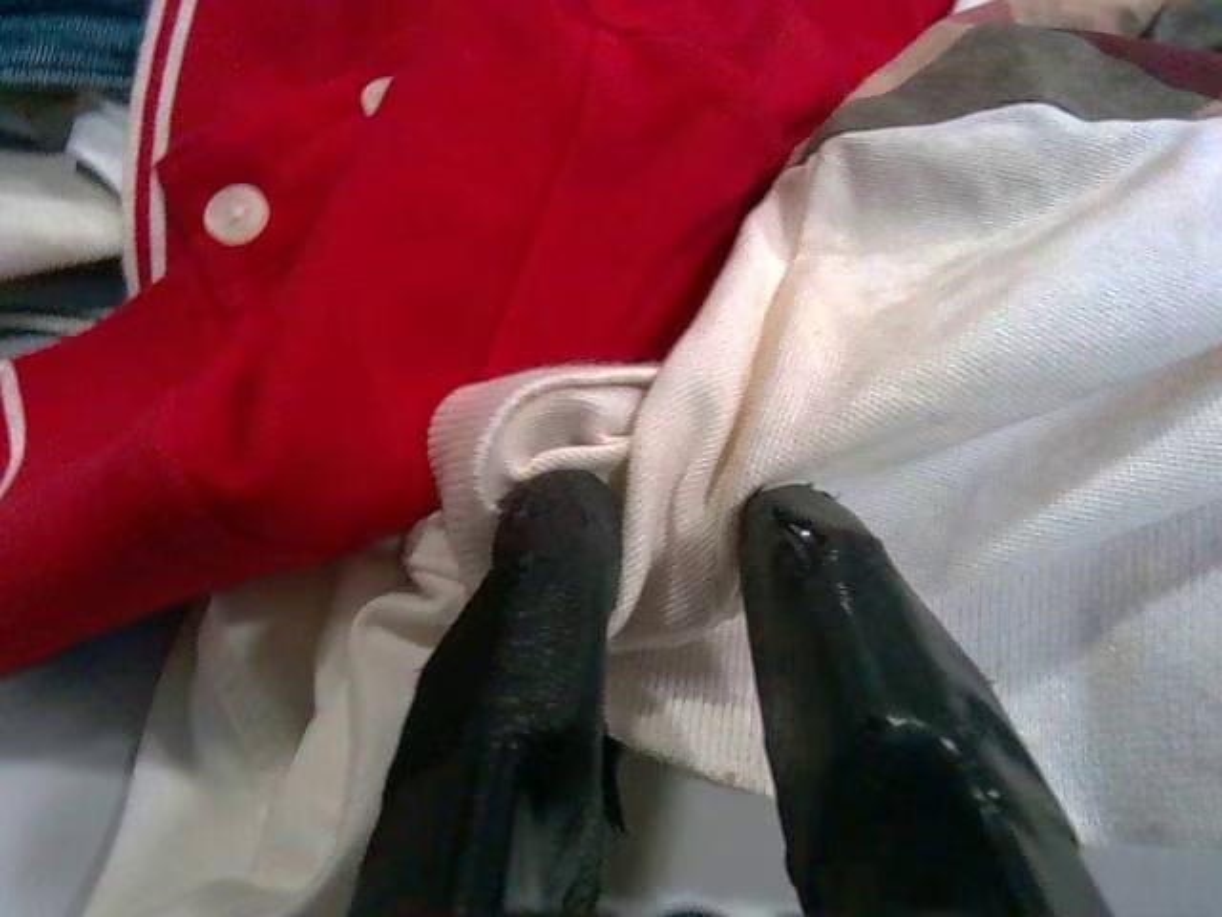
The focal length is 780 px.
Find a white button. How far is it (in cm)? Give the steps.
Pixel: (237, 213)
Edges: (213, 238), (261, 191)
Span in the image = √((261 - 213)² + (238 - 191)²) = 67 px
Actual span ≈ 1.2 cm
Distance from the camera = focal length · actual span / span in the image = 780 · 1.2 / 67 = 14.0 cm
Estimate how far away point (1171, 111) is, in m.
0.125
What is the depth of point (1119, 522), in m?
0.104
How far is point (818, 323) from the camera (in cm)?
10.9
